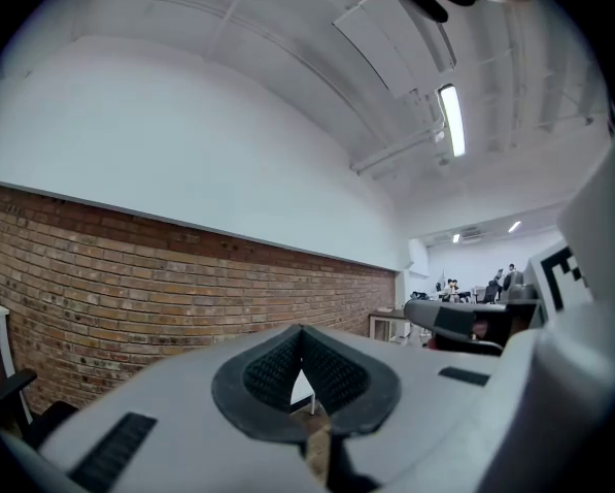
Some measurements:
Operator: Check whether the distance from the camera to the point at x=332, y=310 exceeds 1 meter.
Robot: Yes.
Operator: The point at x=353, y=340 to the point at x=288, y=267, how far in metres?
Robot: 1.19
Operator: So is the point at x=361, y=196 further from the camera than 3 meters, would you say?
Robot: No.
